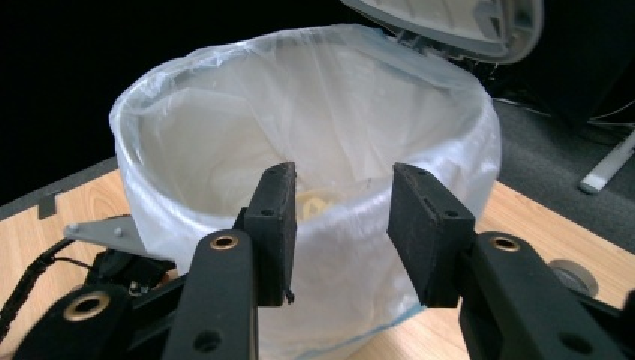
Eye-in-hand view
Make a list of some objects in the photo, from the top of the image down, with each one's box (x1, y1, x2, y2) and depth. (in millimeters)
- trash can with white liner: [111, 24, 500, 358]; 248 mm
- white metal table leg: [578, 130, 635, 195]; 1307 mm
- grey metal bracket: [37, 189, 61, 220]; 467 mm

